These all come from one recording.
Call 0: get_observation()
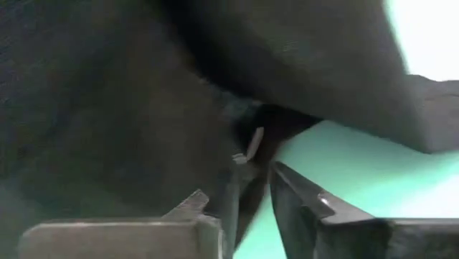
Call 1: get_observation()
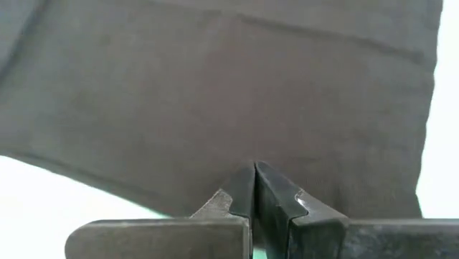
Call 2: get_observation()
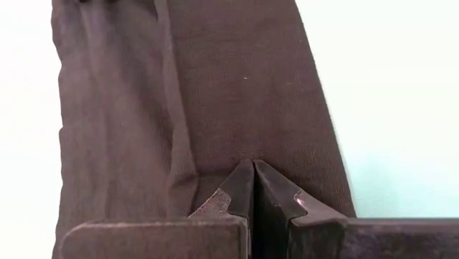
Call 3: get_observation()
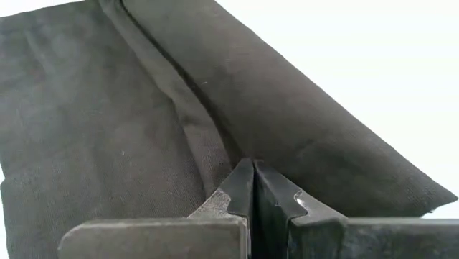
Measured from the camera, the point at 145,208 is 119 mm away.
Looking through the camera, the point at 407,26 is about 158 mm away.
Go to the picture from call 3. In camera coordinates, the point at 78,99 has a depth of 154 mm.
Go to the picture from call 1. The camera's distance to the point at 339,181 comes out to 117 mm.
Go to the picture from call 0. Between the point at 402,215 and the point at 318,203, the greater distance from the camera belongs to the point at 402,215.
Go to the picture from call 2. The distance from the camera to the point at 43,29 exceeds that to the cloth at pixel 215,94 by 65 mm.
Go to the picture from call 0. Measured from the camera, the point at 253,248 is 162 mm away.
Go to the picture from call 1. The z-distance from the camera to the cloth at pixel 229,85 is 133 mm.
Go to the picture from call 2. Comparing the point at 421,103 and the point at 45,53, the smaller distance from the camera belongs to the point at 421,103.
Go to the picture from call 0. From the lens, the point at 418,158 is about 157 mm away.
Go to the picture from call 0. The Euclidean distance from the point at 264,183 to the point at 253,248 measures 45 mm.
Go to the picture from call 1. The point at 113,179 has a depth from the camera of 125 mm.
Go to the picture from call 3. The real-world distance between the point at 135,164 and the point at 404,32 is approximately 193 mm.
